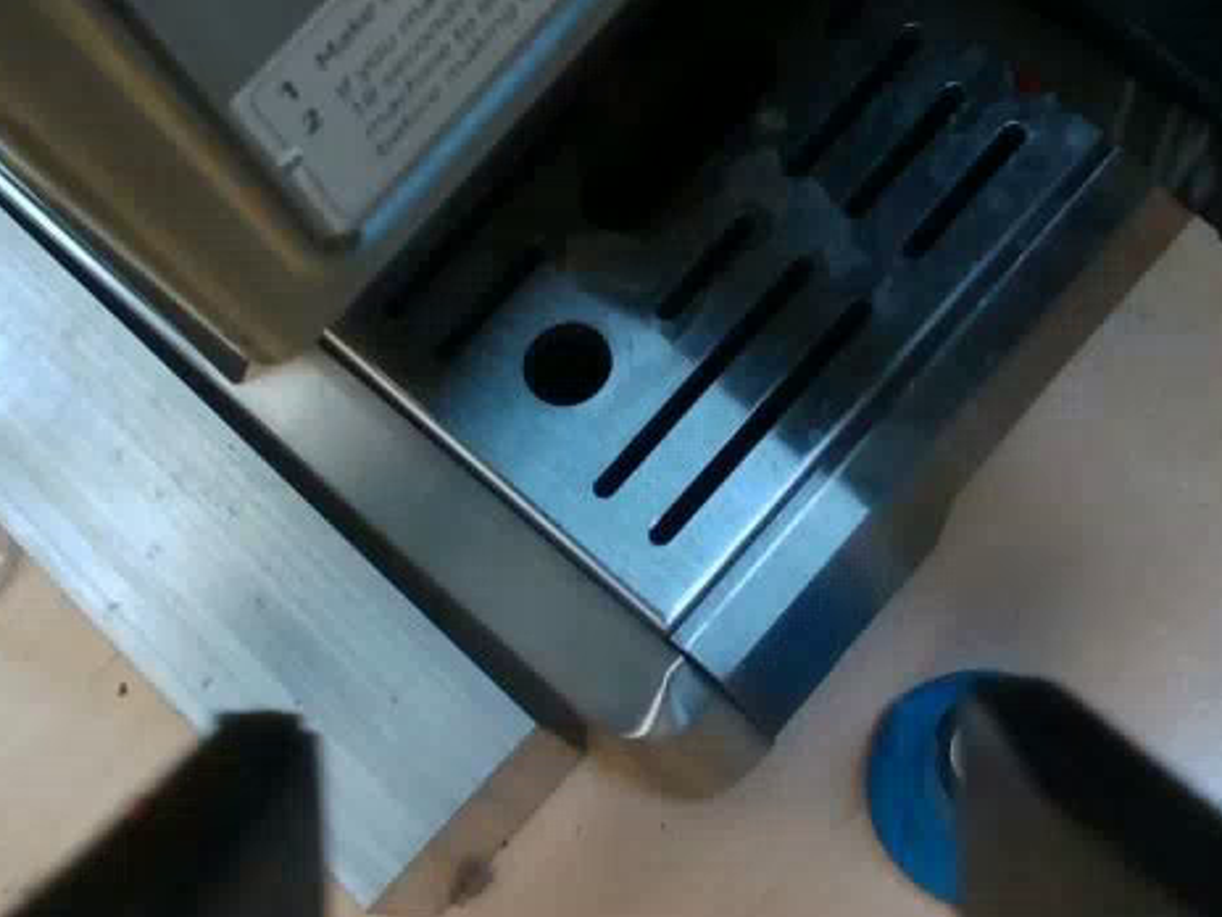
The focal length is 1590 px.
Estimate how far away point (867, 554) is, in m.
0.329
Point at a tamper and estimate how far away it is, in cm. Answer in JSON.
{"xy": [912, 776], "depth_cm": 33.6}
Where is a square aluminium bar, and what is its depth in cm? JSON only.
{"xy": [80, 499], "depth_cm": 35.4}
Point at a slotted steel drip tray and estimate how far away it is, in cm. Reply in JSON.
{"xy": [788, 628], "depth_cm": 32.2}
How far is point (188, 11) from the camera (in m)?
0.114
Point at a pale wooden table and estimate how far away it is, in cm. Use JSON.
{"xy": [1212, 525], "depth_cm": 35.7}
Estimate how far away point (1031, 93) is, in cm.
33.4
